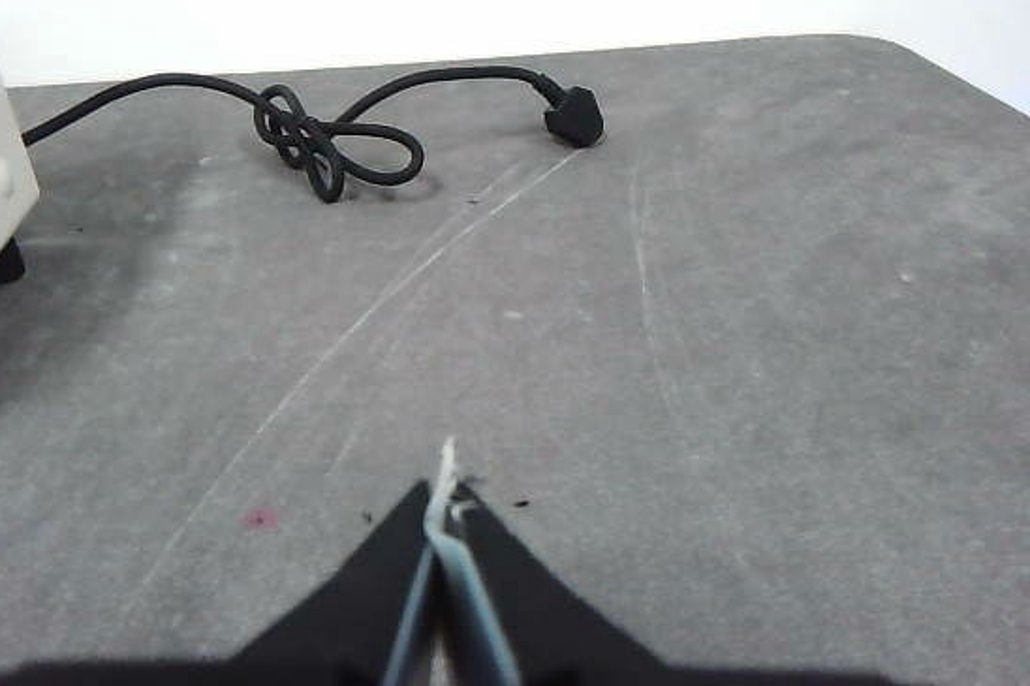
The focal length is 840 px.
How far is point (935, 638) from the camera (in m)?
0.236
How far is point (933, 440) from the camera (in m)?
0.300
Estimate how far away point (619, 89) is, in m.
0.634
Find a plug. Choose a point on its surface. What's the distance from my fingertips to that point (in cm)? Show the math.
Where the fingertips would meet: pixel (442, 500), depth ≈ 13.4 cm
Plug: pixel (576, 119), depth ≈ 53.3 cm
Forward = object depth - fingertip depth = 53.3 - 13.4 = 39.9 cm
Right of the fingertips ≈ 8.3 cm
Down from the fingertips ≈ -16.3 cm
Distance = sqrt(forward^2 + right^2 + down^2) = sqrt(39.9^2 + 8.3^2 + (-16.3)^2) = 43.9 cm
